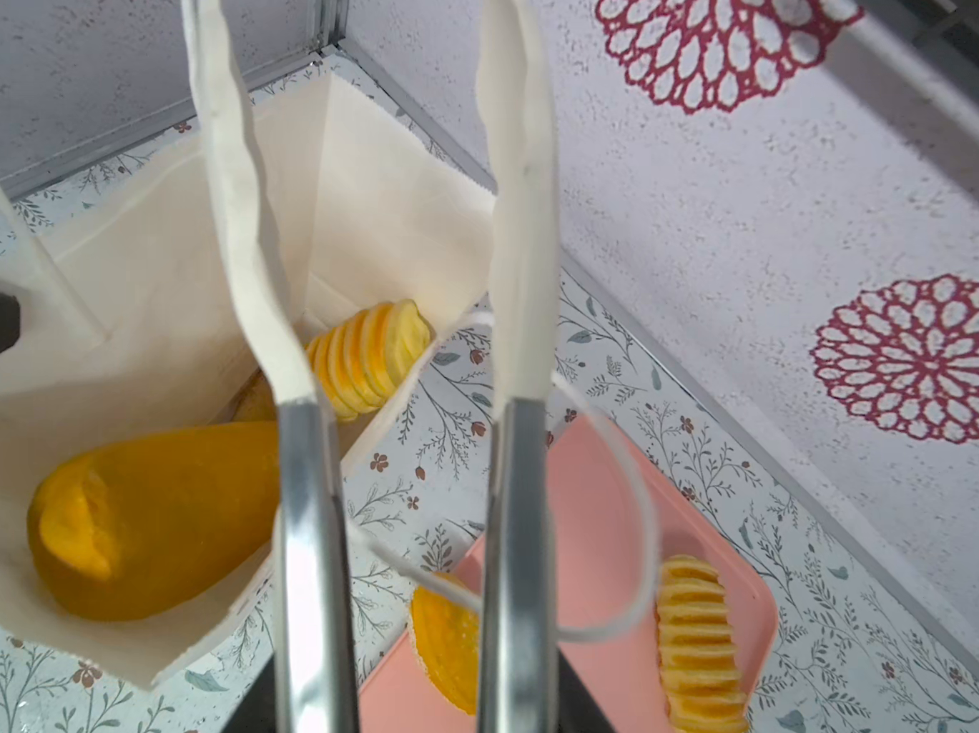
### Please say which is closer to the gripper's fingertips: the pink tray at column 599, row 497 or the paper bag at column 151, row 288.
the paper bag

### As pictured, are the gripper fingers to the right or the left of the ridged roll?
left

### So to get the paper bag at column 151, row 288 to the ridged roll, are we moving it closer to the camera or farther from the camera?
farther

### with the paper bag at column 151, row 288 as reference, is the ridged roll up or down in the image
down

